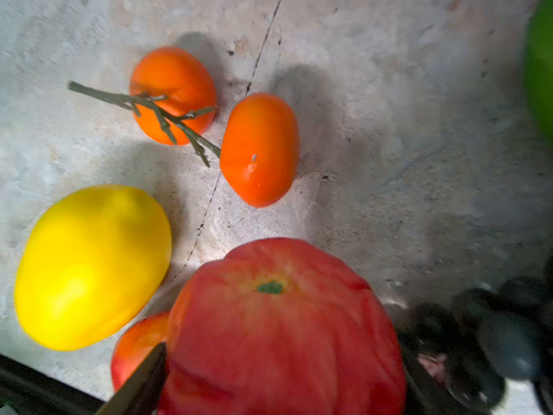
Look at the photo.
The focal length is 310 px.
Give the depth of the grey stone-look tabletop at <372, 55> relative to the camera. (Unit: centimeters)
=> 12.7 cm
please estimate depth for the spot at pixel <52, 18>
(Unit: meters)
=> 0.189 m
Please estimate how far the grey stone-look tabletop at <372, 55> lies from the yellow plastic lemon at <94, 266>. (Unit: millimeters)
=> 144 mm
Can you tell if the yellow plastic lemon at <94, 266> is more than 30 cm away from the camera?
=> no
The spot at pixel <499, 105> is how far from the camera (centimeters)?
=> 11.5 cm
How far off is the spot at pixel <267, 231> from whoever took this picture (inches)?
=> 6.2 in
